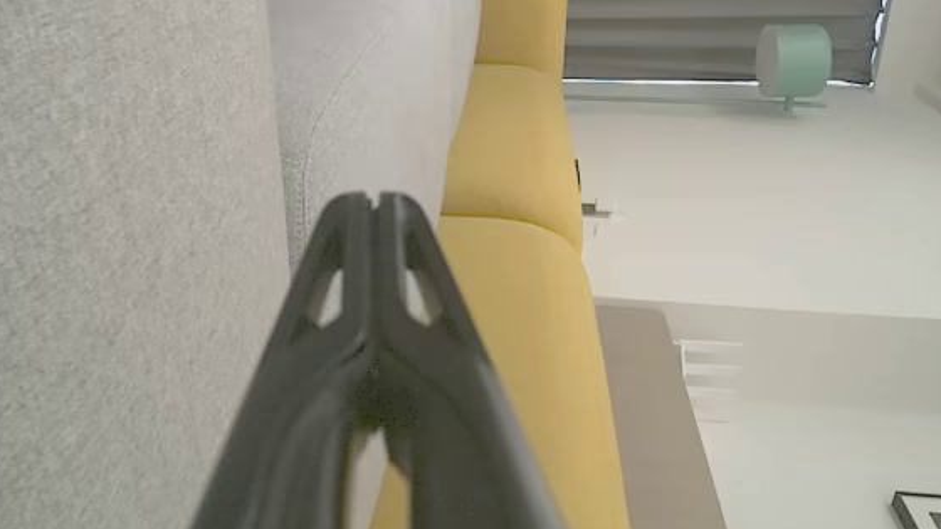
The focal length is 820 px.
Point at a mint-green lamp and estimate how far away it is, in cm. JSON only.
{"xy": [792, 61], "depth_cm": 308.0}
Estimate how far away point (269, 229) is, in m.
0.377
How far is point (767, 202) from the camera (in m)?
2.512
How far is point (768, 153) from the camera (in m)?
2.876
